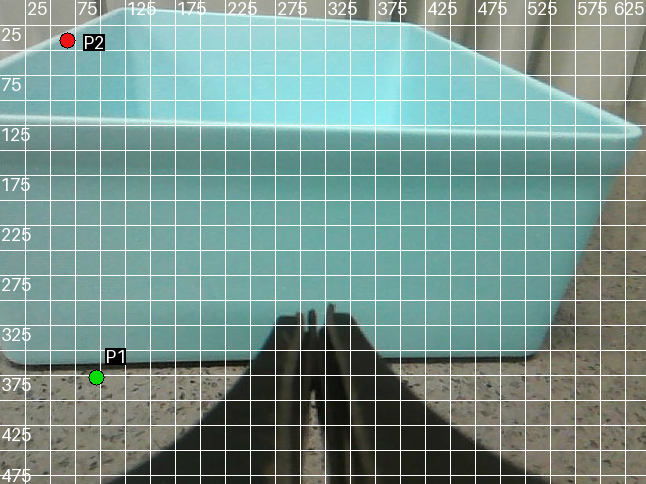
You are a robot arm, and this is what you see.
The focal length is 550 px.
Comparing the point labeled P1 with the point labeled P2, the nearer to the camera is the point labeled P1.
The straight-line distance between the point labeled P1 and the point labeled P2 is 19.4 cm.
